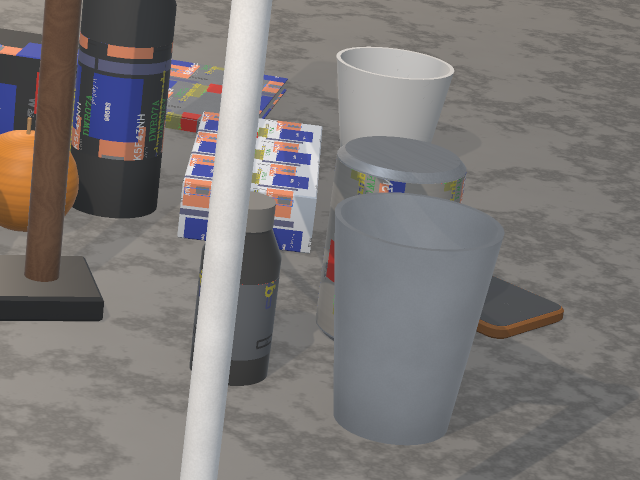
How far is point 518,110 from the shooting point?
1.658 metres

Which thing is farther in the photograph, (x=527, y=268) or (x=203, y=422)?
(x=527, y=268)

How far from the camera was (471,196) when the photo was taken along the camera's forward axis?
55.91 inches

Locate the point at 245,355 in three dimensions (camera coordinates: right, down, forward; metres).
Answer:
(-0.040, 0.062, 1.053)

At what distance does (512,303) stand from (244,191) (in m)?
0.514

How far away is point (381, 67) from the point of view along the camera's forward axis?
58.03 inches

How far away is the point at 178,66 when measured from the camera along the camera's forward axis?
1.618 metres

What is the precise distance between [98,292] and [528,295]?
273 millimetres

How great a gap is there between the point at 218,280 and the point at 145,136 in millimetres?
561

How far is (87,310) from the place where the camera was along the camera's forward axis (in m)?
1.112

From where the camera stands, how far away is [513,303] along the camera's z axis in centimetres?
120.3

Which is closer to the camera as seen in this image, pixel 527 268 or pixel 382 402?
pixel 382 402

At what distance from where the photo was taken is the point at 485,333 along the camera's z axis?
1168 millimetres

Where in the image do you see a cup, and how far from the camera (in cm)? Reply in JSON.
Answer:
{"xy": [406, 310], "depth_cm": 97.8}

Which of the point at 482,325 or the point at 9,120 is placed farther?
the point at 9,120

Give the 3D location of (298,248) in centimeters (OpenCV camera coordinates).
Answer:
(-1.4, 0.5, 126.4)

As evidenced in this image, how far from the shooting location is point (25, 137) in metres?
1.221

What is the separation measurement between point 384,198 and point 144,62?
10.79 inches
